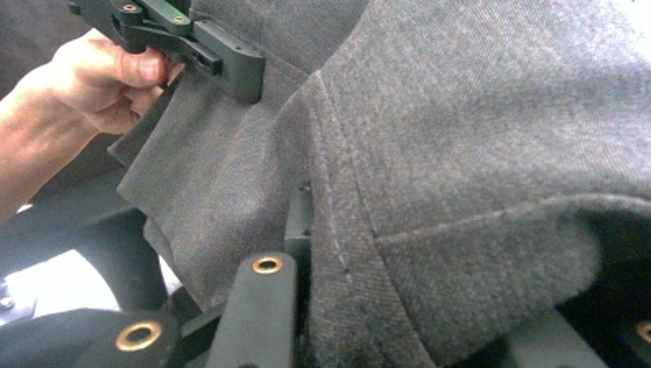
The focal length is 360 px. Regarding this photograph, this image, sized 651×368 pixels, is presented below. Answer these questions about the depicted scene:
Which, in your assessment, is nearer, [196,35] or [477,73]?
[477,73]

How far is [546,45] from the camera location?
0.066m

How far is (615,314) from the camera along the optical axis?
6.4 centimetres

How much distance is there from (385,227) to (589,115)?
40 millimetres

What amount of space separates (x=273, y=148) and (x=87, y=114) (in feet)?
0.556

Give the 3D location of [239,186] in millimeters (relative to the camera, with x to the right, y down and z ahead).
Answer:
(-33, 1, 135)

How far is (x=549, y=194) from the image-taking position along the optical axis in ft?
0.187

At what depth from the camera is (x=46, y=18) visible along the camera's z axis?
87.7 cm

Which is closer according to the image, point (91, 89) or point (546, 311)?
point (546, 311)

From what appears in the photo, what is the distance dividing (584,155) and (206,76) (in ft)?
0.516

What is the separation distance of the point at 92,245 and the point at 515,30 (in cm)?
45.8

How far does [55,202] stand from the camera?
435 millimetres

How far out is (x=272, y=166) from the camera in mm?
136

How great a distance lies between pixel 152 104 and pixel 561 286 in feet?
0.711

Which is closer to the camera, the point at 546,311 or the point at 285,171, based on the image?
the point at 546,311

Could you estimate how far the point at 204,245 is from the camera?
13.4cm

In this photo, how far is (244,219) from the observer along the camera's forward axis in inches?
4.99

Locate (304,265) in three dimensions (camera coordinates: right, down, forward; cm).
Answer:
(-0.5, 1.9, 8.2)

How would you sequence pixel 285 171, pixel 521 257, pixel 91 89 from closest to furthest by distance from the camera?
pixel 521 257 → pixel 285 171 → pixel 91 89

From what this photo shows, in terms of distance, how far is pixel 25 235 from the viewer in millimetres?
389

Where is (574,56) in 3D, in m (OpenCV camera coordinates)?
(0.045, -0.023, 0.064)

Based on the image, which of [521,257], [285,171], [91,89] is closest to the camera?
[521,257]
